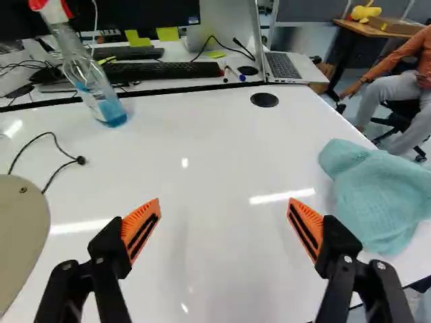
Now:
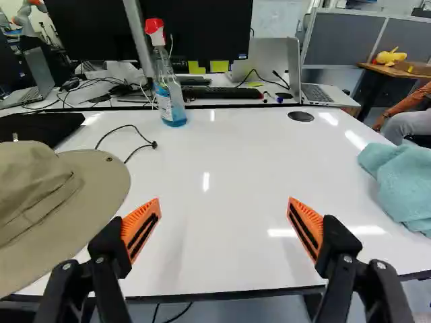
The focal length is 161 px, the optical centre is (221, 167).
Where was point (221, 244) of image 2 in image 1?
[156, 302]
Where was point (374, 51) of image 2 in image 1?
[349, 5]
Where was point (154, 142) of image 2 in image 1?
[80, 158]
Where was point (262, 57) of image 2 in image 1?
[222, 19]
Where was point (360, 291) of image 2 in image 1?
on the gripper
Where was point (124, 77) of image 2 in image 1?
[45, 58]
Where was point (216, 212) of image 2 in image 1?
[154, 256]
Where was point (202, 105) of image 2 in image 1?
[148, 91]
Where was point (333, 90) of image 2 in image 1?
[302, 60]
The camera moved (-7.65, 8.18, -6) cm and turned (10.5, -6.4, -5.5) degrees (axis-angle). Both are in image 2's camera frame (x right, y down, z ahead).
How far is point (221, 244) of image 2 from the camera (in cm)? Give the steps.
Same point in image 1: (156, 302)
Lens distortion: small
Corrected for the turn = (156, 302) rotated by (-10.5, 6.4, 5.5) degrees = (150, 346)
Shift in y = 346 - 244 = 102 px
Pixels from centre = 346 - 167 = 179 px
Depth = (focal length * move down - pixels from centre * move ahead) / shift = (161 * 8.18 - 179 * (-6)) / 102 = (1316.98 - (-1074)) / 102 = 2390.98 / 102 = 23.4 cm
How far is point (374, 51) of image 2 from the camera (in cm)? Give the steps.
Same point in image 1: (349, 5)
Lens distortion: too large to triangulate
Depth by eye ≈ 204.2 cm
